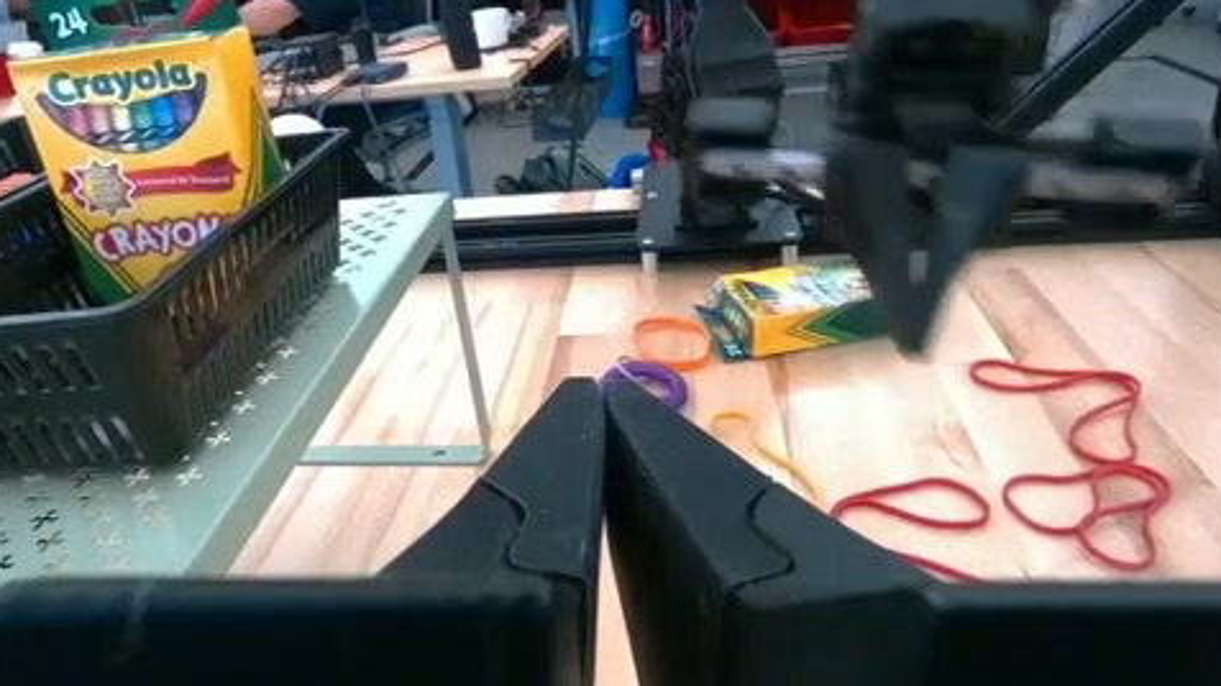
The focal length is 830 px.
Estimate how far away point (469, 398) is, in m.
0.509
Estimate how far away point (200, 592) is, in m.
0.036
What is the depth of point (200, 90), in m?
0.264
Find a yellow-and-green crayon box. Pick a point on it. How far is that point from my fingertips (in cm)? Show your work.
Where the fingertips would meet: pixel (603, 423), depth ~ 11.0 cm
Yellow-and-green crayon box: pixel (147, 116), depth ~ 26.7 cm
Forward = object depth - fingertip depth = 26.7 - 11.0 = 15.7 cm
Right of the fingertips ~ -13.3 cm
Down from the fingertips ~ -7.1 cm
Total distance = sqrt(forward**2 + right**2 + down**2) = sqrt(15.7**2 + (-13.3)**2 + (-7.1)**2) = 21.8 cm
